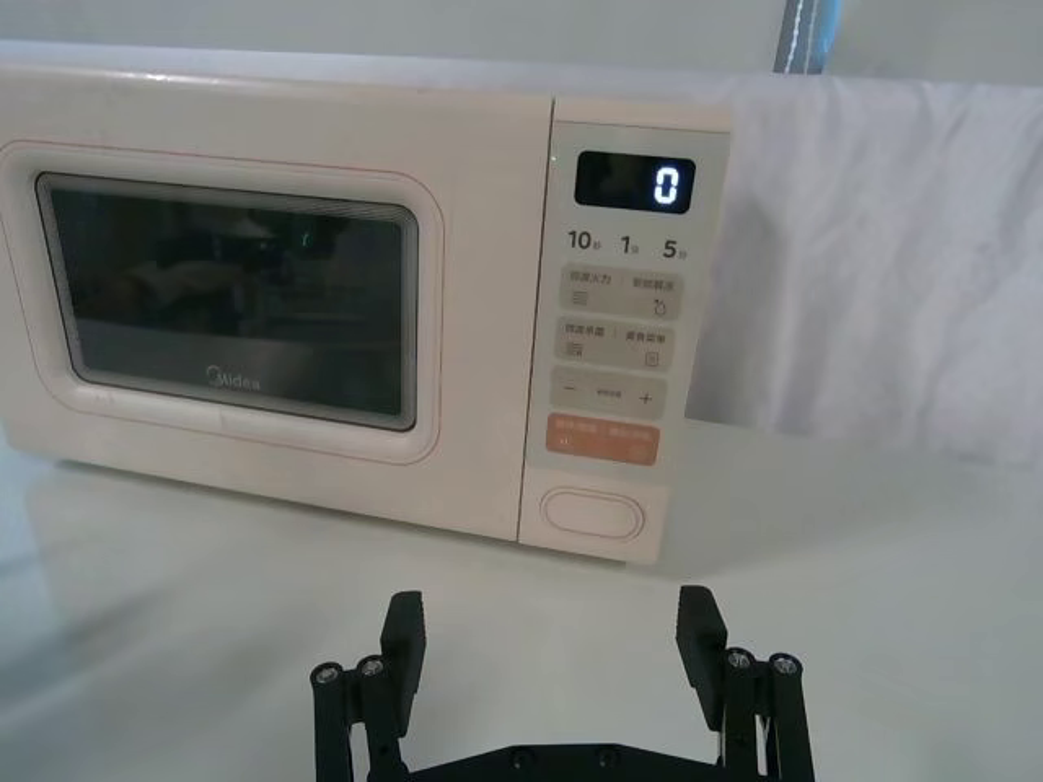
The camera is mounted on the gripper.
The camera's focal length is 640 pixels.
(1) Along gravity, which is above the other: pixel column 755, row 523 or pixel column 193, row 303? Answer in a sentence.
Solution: It's pixel column 193, row 303.
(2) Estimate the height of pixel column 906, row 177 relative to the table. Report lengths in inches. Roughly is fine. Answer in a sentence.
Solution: It's 9 inches up.
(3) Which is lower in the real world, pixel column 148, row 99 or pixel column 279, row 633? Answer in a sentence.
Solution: Pixel column 279, row 633 is lower.
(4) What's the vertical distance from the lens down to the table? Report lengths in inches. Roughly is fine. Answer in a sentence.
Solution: It's 10 inches up.
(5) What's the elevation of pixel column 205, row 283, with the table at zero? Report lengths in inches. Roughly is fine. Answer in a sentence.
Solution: Its height is 6 inches.
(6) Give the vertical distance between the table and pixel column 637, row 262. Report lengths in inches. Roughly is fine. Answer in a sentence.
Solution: It's 7 inches up.
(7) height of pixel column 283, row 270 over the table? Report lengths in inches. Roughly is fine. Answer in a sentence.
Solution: Its height is 6 inches.
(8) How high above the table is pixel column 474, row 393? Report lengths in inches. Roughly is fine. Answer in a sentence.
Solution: Its height is 4 inches.
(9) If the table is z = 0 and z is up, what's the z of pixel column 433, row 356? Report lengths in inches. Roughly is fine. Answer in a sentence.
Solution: Its height is 5 inches.
